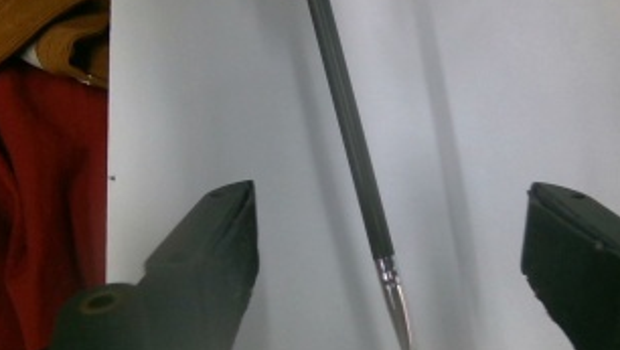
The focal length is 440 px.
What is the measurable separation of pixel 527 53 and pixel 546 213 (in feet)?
0.325

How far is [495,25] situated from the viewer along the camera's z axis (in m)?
0.163

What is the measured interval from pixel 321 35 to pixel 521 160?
87 millimetres

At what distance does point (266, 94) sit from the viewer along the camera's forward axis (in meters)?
0.176

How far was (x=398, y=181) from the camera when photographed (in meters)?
0.161

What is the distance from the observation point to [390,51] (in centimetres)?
16.9

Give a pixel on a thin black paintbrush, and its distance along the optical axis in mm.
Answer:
(355, 144), 118 mm

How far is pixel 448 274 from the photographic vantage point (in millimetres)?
152

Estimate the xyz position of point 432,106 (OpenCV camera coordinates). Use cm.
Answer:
(4.6, -2.6, 16.3)

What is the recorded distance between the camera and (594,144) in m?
0.150

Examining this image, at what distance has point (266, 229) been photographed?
0.167 meters

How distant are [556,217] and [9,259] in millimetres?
239

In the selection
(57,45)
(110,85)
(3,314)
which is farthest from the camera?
(57,45)

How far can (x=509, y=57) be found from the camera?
16.0 centimetres

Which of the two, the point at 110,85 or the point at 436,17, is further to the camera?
the point at 110,85

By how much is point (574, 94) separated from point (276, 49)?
11.5 centimetres

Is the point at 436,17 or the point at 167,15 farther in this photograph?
the point at 167,15

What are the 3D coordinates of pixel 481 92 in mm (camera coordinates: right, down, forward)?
(64, -31, 160)
